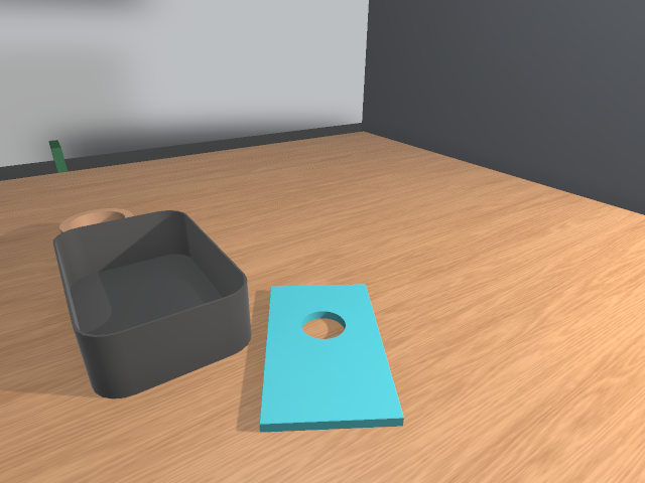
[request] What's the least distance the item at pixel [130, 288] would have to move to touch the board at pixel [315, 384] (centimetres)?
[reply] 1.8 cm
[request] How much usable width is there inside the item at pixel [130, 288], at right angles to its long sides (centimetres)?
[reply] 16.1 cm
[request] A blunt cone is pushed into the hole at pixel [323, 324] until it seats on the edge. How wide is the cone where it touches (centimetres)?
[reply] 5.1 cm
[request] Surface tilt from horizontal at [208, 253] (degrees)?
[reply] 90°
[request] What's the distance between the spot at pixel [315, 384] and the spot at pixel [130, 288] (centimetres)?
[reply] 30.2 cm
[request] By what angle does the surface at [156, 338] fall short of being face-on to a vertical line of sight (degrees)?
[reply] 90°
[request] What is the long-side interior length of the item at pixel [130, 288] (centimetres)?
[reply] 25.4 cm
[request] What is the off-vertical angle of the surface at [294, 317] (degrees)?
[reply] 90°
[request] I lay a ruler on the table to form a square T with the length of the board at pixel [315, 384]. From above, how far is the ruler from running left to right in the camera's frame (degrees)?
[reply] 4°
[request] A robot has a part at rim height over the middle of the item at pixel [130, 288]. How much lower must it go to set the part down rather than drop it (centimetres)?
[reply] 7.1 cm
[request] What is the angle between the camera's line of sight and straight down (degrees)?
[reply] 63°
